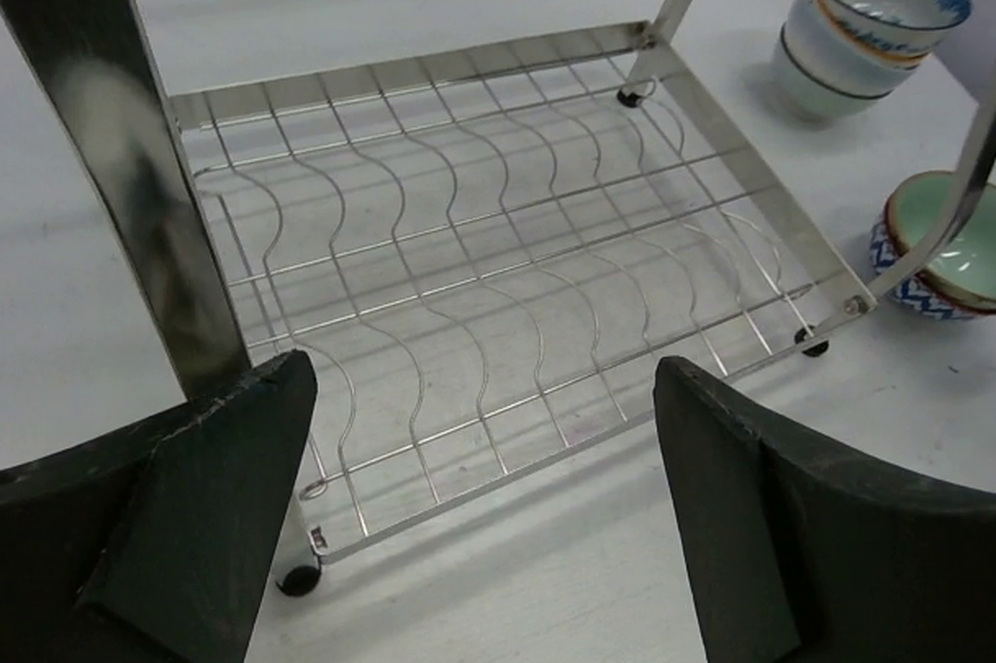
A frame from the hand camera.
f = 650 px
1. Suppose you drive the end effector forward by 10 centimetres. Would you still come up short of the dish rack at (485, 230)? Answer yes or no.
Yes.
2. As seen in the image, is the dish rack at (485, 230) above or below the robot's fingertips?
Above.
